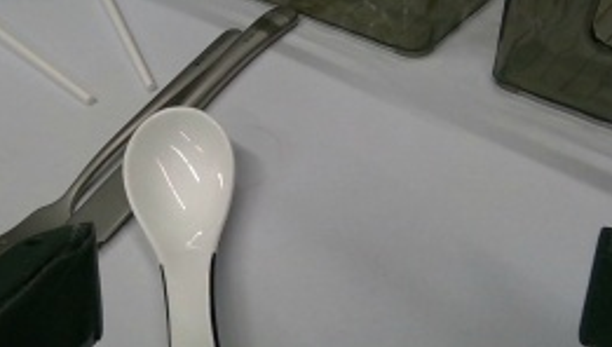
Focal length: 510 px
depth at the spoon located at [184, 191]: 18.6 cm
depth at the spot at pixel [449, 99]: 21.9 cm
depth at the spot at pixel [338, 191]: 19.2 cm
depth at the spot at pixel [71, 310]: 7.3 cm
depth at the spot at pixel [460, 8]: 24.7 cm
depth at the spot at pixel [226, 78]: 24.6 cm
